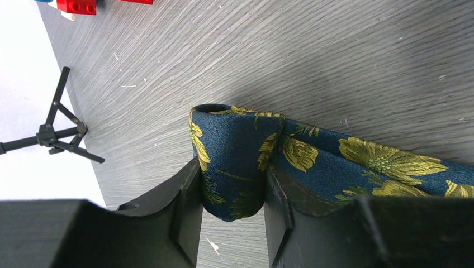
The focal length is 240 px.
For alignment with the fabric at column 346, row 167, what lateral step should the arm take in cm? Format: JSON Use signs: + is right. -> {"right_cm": 5.9}
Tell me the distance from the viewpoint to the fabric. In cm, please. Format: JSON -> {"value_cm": 12.5}
